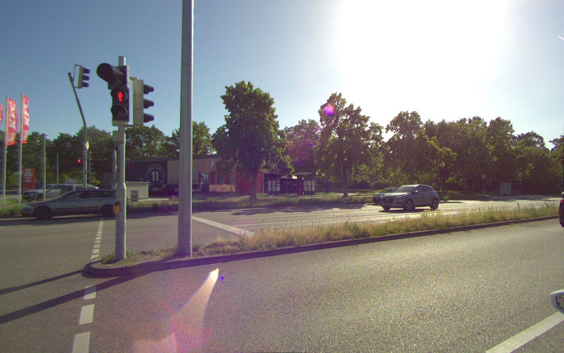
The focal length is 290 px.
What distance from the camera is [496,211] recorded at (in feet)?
37.8

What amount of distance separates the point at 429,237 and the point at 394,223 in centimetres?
120

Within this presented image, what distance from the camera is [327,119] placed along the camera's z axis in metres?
33.9

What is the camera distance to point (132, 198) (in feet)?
52.7

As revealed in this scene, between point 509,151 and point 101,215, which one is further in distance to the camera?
point 509,151

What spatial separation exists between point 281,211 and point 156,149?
223 ft

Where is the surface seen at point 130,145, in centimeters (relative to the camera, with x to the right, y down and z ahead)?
(-3802, -788, 7147)

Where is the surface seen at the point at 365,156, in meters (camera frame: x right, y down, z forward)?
(8.60, -2.26, 30.69)

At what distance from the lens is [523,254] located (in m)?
6.07

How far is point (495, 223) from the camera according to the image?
10365mm

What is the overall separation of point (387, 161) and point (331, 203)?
2203 cm

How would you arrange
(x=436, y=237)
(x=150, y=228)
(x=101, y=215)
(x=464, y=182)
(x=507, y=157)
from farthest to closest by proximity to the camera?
1. (x=464, y=182)
2. (x=507, y=157)
3. (x=101, y=215)
4. (x=150, y=228)
5. (x=436, y=237)

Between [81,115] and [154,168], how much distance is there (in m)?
30.5

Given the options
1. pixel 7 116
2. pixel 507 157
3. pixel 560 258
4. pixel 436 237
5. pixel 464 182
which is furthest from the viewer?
pixel 464 182

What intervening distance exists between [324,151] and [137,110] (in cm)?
2931

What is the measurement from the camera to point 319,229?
7170 millimetres

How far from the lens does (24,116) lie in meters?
25.0

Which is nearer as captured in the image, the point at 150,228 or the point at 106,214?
the point at 150,228

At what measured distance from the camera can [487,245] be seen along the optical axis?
22.6 feet

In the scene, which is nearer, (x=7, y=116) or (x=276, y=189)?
(x=7, y=116)

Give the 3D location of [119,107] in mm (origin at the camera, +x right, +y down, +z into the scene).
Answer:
(-2786, -1149, 4881)

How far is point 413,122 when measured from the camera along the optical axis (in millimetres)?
40312

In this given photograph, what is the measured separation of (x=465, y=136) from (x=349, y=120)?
89.8ft
